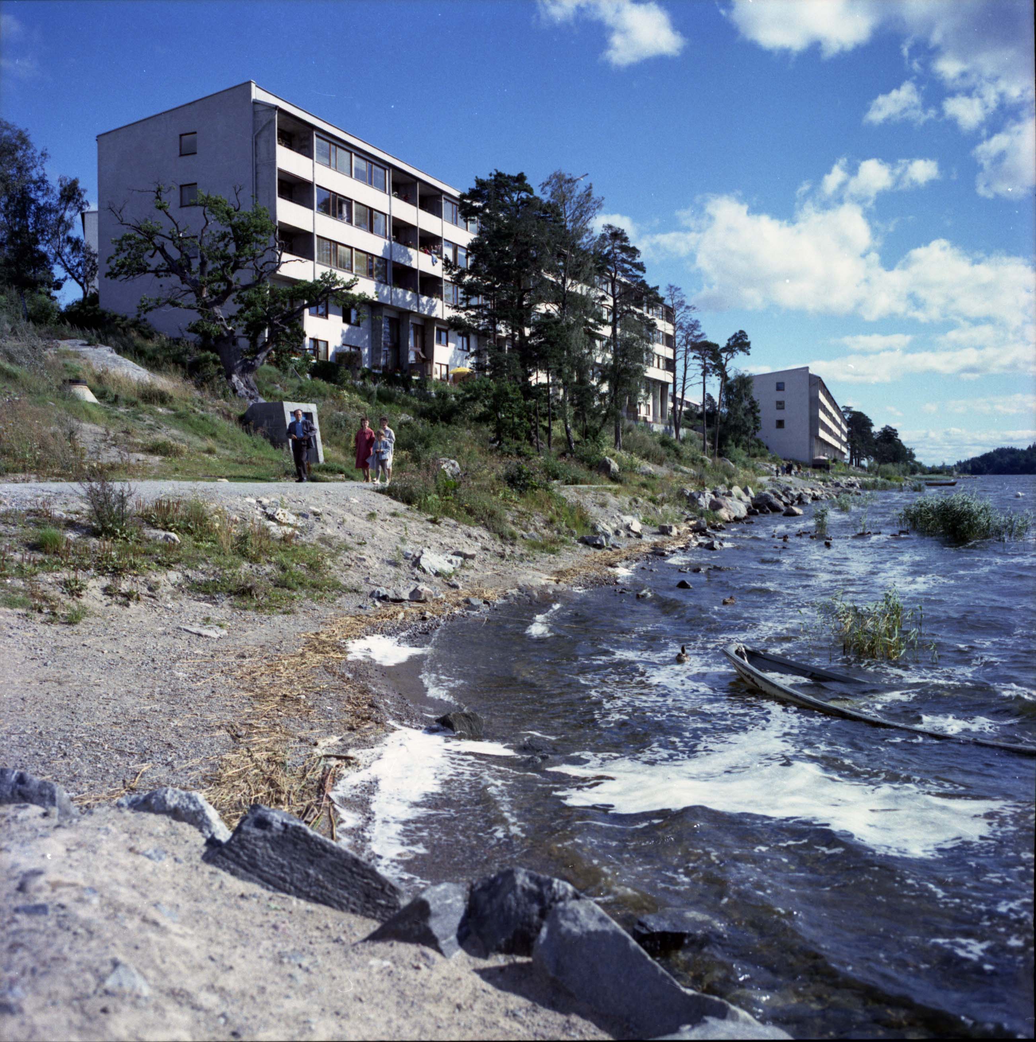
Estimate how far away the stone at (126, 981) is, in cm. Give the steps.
Edges: (107, 976), (149, 994)
True size ≈ 16.1 cm
Size in the image = sqrt((149 - 107)^2 + (994 - 976)^2) = 46 px
Focal length ≈ 740 px
Depth = focal length * true size / size in the image = 740 * 16.1 / 46 = 259.0 cm
